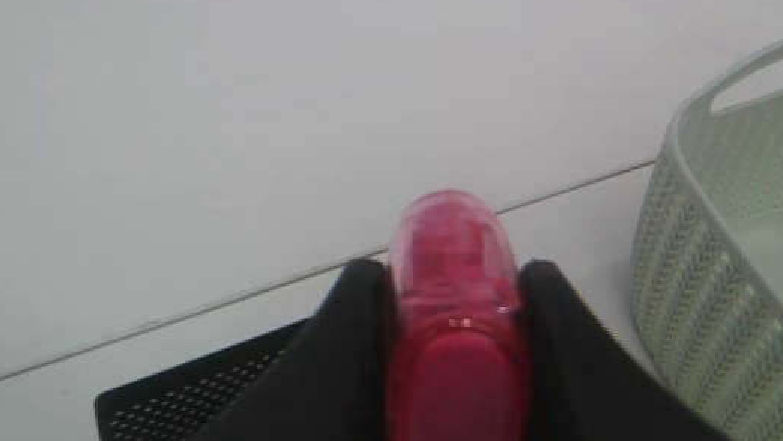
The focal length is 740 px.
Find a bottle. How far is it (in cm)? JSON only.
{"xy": [459, 371], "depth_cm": 9.4}
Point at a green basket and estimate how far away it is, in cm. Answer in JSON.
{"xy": [776, 258], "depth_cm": 32.7}
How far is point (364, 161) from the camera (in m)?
0.33
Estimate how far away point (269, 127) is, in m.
0.34
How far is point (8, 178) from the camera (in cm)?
30.2
